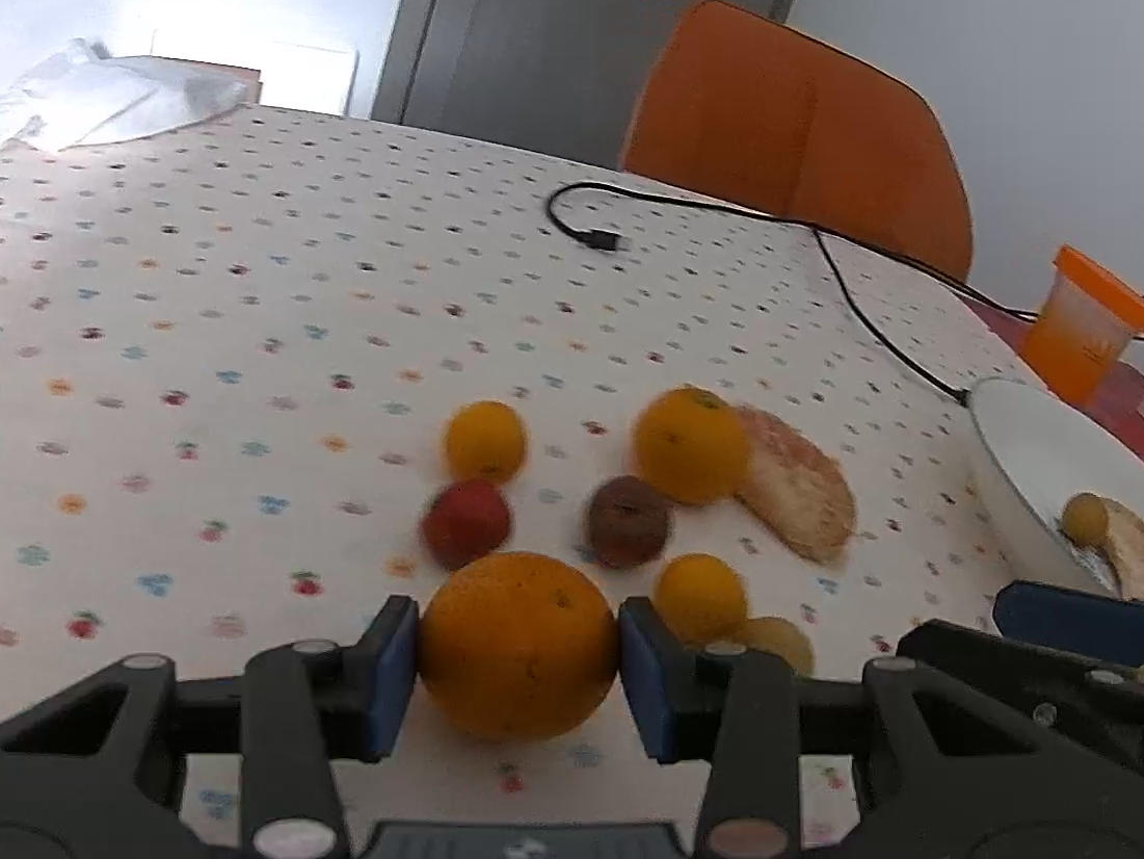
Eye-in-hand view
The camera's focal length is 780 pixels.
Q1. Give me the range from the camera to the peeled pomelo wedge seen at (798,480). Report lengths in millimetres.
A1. about 258 millimetres

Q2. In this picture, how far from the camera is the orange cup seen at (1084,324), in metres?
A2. about 0.478 metres

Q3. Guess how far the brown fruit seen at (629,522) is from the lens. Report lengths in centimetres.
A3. about 21.3 centimetres

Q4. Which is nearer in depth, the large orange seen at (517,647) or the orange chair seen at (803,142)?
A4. the large orange

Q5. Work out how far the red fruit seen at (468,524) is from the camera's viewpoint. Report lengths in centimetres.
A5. about 19.2 centimetres

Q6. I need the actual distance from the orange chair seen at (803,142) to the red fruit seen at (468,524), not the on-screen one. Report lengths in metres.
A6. about 0.773 metres

